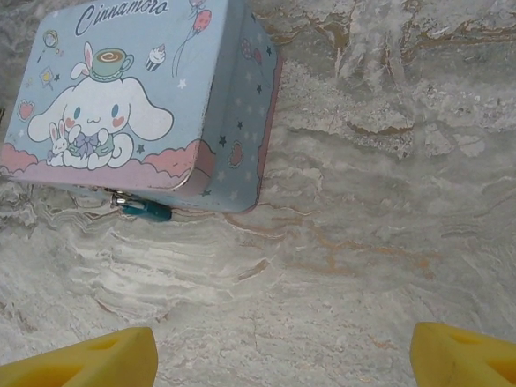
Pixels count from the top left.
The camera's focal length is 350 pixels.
### Which lateral direction should the padlock be displaced in so that it is horizontally centred in the frame, the camera remaining stationary?
Right

### In this frame, does nudging the gripper right put more distance between it and the pale blue tin at (x=130, y=98)?
Yes

### Determine whether the padlock is down or up from the pale blue tin at (x=130, y=98) in the image.
Down

